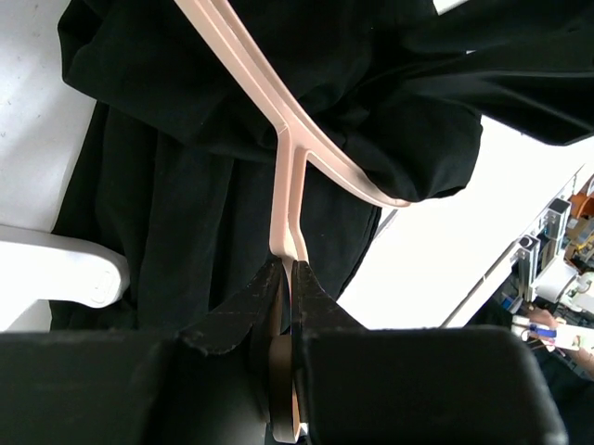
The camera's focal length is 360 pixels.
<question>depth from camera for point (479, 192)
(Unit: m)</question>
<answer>0.529 metres from the camera.</answer>
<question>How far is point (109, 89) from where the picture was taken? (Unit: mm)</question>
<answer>I'd say 149 millimetres.</answer>
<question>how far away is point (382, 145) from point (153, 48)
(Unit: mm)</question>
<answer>Estimated: 127 millimetres.</answer>
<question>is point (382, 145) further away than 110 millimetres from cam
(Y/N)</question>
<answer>Y</answer>
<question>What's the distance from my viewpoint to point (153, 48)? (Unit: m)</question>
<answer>Its depth is about 0.151 metres.</answer>
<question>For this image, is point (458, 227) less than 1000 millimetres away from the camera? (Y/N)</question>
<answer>Y</answer>
